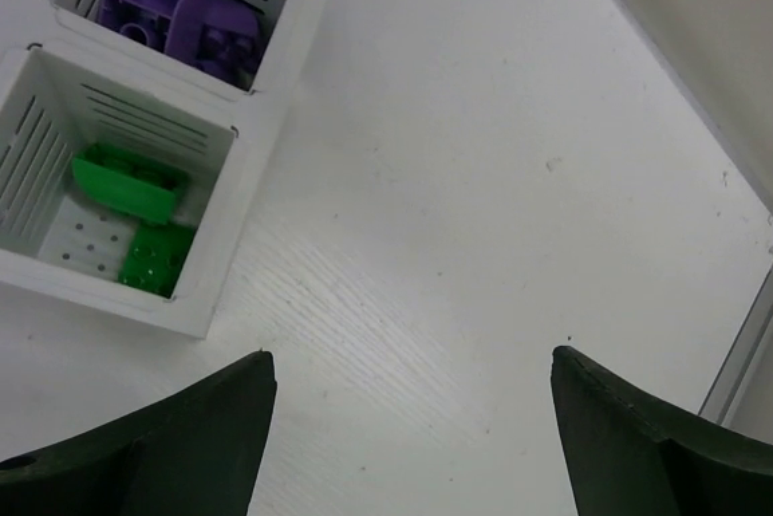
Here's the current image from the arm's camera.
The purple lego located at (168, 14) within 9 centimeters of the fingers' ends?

no

